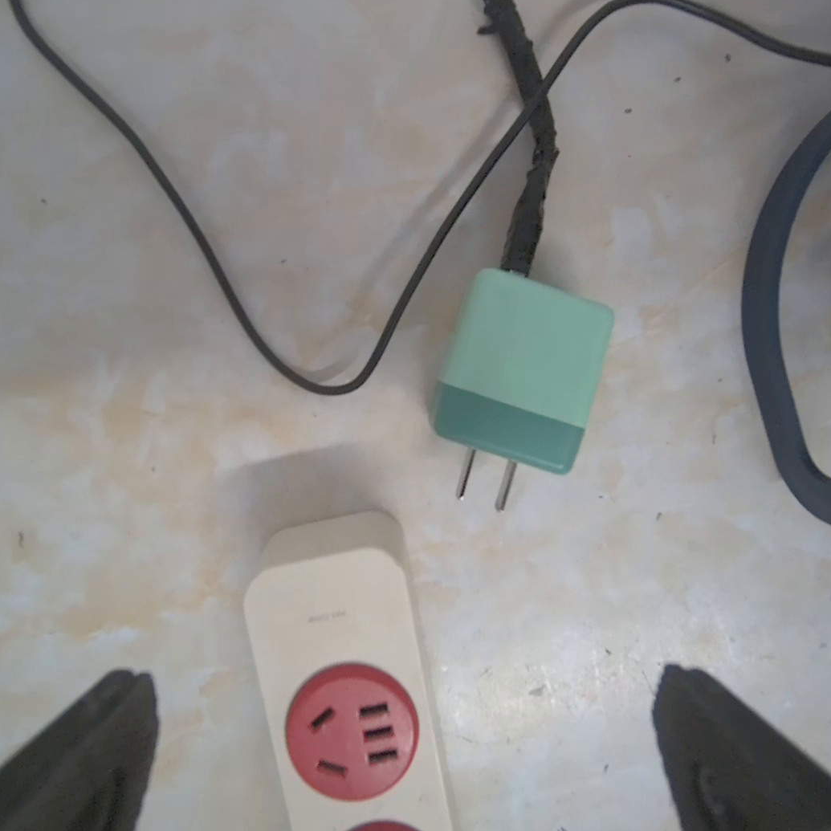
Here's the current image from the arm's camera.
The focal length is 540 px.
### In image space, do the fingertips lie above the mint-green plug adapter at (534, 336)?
No.

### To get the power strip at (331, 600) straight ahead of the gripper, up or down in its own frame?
To aim directly at the power strip at (331, 600), the end effector must shift, in its own frame, down.

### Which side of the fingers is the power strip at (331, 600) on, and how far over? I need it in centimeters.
Centering the tool tip on the power strip calls for a sideways translation of 1.5 cm to the left.

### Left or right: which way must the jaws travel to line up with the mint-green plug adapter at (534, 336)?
The lateral correction needed for the mint-green plug adapter is to the right.

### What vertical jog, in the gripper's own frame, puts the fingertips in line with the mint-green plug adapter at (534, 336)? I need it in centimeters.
For the arm to point straight at the mint-green plug adapter at (534, 336), its up/down shift in the gripper frame is 3.1 cm up.

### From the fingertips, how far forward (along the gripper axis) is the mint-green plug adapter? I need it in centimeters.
The approach-axis offset between the TCP and the mint-green plug adapter is 7.0 cm.

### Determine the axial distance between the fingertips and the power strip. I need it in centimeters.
The power strip lies ahead of the gripper tips, along the gripper axis, by 4.2 cm.

